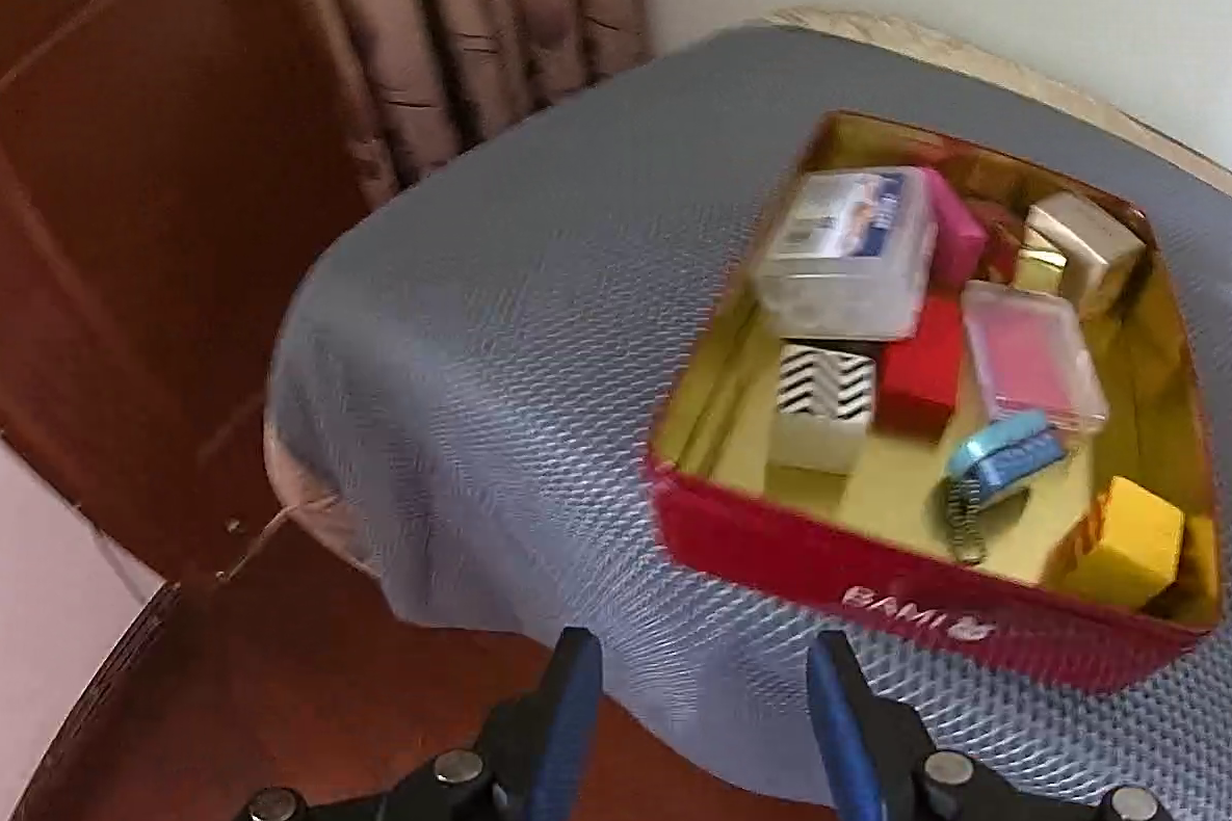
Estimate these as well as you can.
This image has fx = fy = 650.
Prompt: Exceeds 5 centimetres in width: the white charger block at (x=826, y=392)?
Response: no

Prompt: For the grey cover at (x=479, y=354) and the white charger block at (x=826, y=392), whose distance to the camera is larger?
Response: The grey cover is more distant.

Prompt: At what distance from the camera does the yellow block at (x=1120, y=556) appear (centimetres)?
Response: Depth: 16.7 centimetres.

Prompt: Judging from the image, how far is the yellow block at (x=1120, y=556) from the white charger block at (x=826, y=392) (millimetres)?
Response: That's roughly 107 millimetres.

